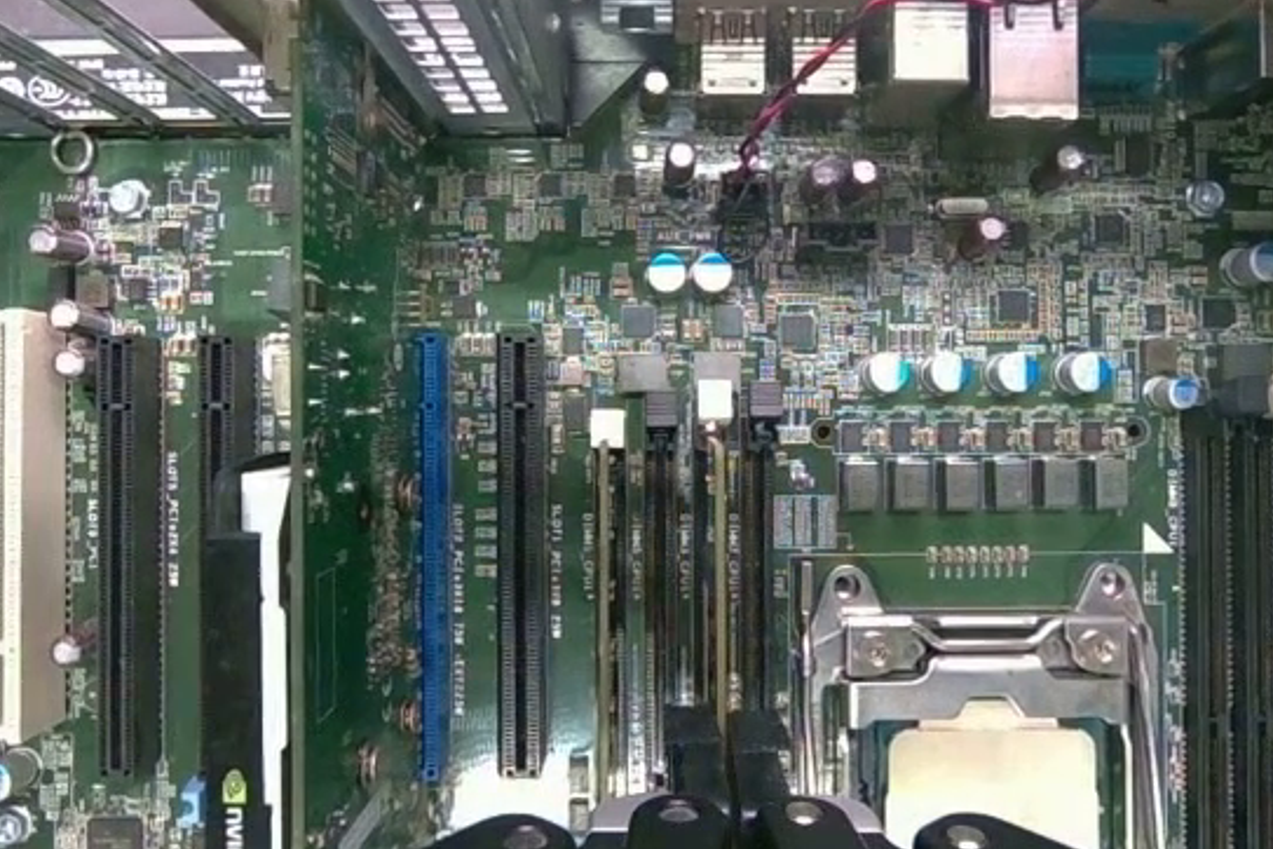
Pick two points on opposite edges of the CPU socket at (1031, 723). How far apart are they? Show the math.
Real size ≈ 7.5 cm
Edges: (798, 723), (1161, 723)
Apparent size = 1161 − 798 = 363 px
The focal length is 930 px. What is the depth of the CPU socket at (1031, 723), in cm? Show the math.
Distance = focal length × real size / apparent size = 930 × 7.5 / 363 = 19.2 cm
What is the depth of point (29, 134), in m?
0.194
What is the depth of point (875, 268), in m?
0.197
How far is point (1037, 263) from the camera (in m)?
0.197
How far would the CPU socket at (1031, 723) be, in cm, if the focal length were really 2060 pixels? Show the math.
Distance = focal length × real size / apparent size = 2060 × 7.5 / 363 = 42.6 cm
